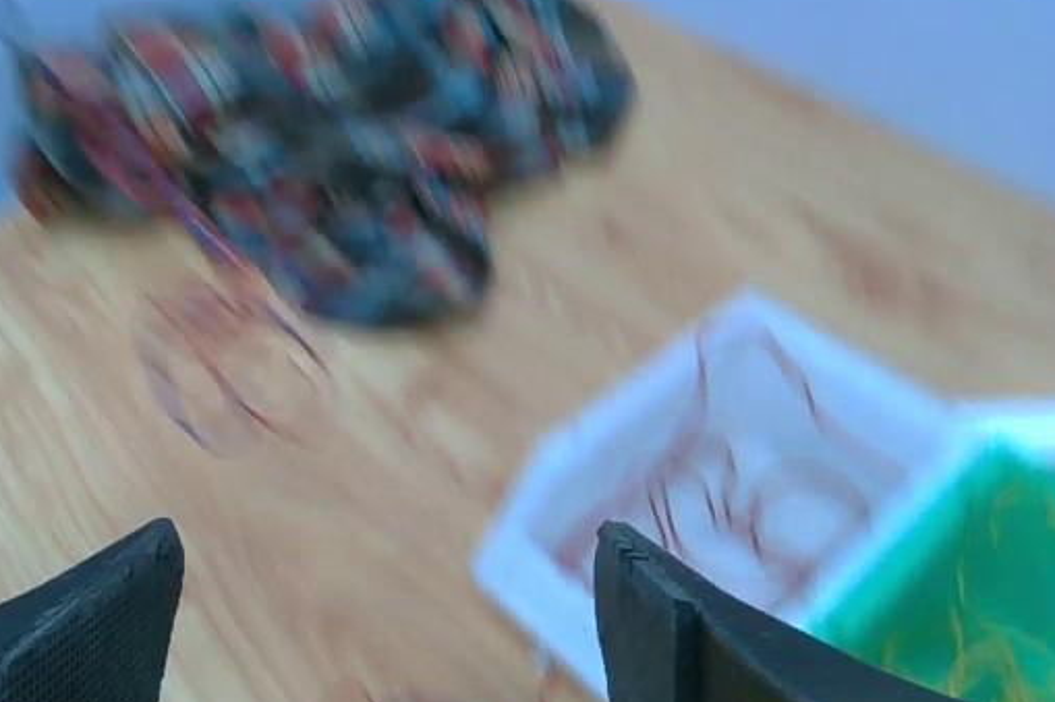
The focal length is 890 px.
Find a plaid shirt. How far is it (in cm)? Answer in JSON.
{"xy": [338, 123], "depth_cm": 54.0}
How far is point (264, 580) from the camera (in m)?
0.419
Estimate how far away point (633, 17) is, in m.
0.763
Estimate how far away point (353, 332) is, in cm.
52.3
